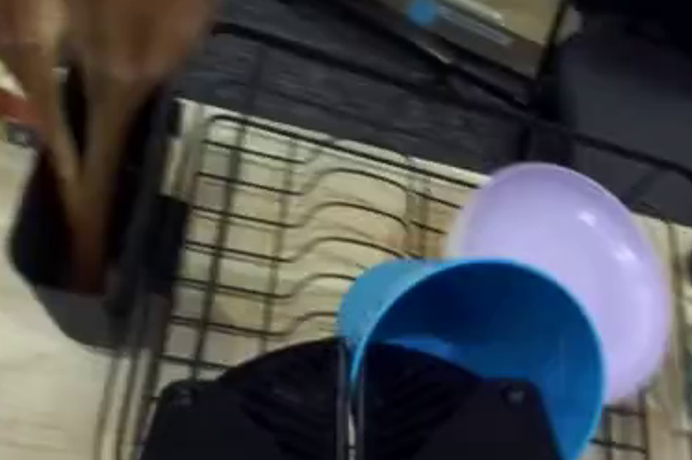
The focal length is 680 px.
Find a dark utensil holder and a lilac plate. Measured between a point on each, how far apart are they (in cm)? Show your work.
Dark utensil holder: at (75, 243), depth ~ 34.7 cm
Lilac plate: at (603, 264), depth ~ 52.2 cm
Offset across the image ~ 33.8 cm
Depth offset = 52.2 - 34.7 = 17.5 cm
Total distance = sqrt(offset across the image**2 + depth offset**2) = sqrt(33.8**2 + 17.5**2) = 38.1 cm
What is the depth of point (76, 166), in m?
0.340
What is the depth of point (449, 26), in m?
1.546
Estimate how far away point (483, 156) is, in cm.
145.0
